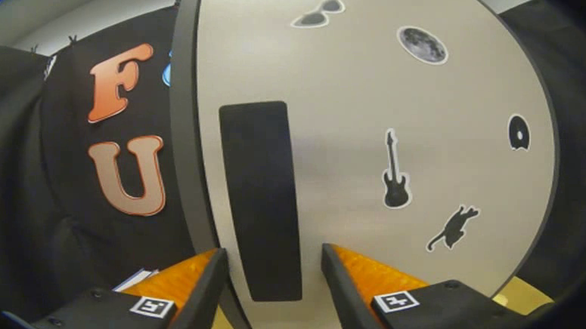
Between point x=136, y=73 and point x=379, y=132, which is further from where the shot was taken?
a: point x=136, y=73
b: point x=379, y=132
a
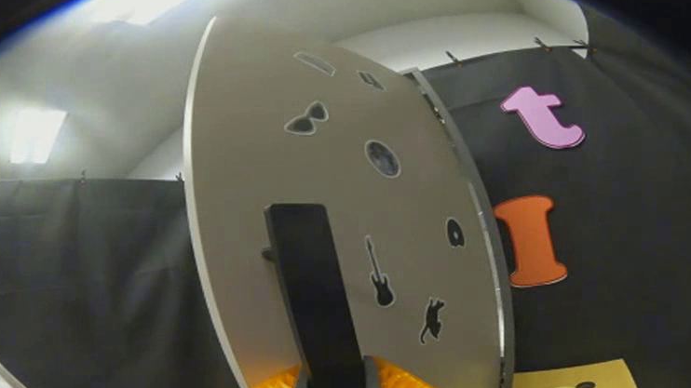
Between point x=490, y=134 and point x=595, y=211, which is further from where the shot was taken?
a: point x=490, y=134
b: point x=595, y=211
a
